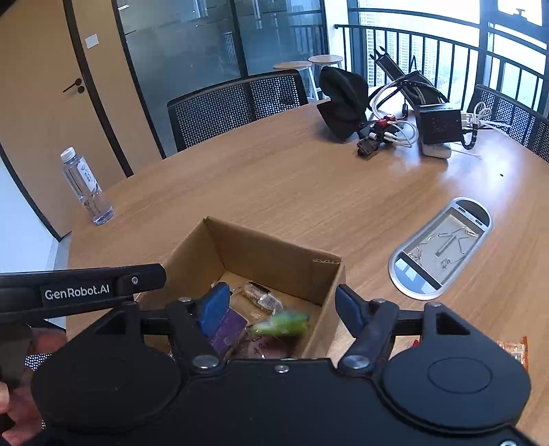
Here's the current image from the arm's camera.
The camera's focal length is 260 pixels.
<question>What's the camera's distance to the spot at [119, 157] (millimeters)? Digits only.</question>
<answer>1613</answer>
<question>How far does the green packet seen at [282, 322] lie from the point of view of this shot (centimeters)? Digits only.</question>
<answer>23.1</answer>
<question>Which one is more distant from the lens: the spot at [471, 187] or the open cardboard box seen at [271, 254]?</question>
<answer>spot at [471, 187]</answer>
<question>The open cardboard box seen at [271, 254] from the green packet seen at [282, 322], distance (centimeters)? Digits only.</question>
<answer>6.8</answer>
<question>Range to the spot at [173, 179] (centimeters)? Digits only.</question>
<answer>52.9</answer>
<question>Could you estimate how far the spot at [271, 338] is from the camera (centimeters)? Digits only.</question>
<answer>23.1</answer>
